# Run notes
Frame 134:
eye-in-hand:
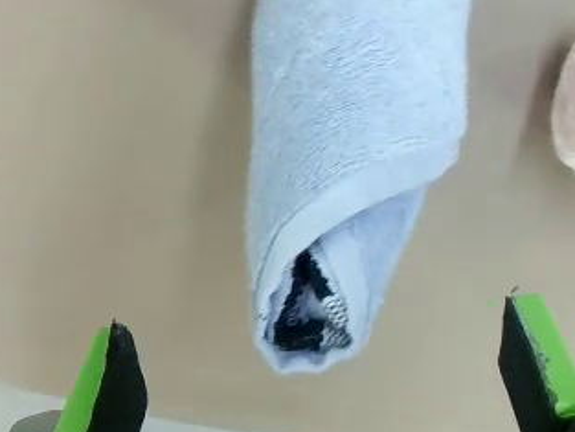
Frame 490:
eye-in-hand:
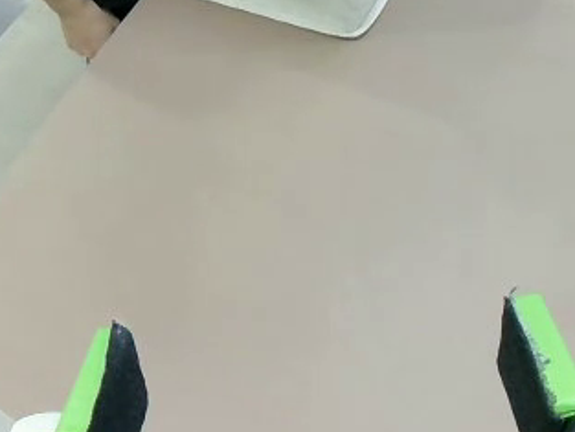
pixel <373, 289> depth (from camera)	52 centimetres
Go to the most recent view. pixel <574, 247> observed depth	53 centimetres
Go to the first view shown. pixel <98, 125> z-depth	31 centimetres
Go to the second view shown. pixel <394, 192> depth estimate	56 centimetres
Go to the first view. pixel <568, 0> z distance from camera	30 centimetres
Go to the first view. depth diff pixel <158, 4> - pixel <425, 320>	-6 centimetres
